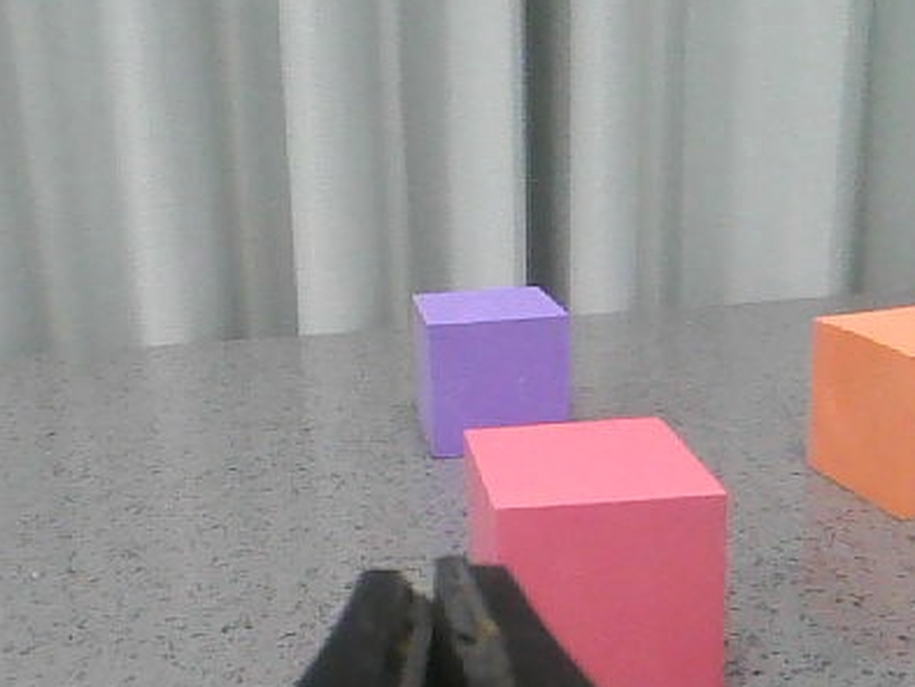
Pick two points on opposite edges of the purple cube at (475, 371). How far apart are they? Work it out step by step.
Physical size ~ 6.6 cm
Edges: (416, 373), (570, 368)
Apparent size = sqrt((570 - 416)**2 + (373 - 368)**2) = 154 px
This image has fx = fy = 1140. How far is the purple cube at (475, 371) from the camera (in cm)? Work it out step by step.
Depth = focal length * physical size / apparent size = 1140 * 6.6 / 154 = 48.9 cm
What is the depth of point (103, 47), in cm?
66.3
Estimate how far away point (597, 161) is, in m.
0.72
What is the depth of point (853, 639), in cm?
33.5
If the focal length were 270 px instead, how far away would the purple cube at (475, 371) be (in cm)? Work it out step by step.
Depth = focal length * physical size / apparent size = 270 * 6.6 / 154 = 11.6 cm
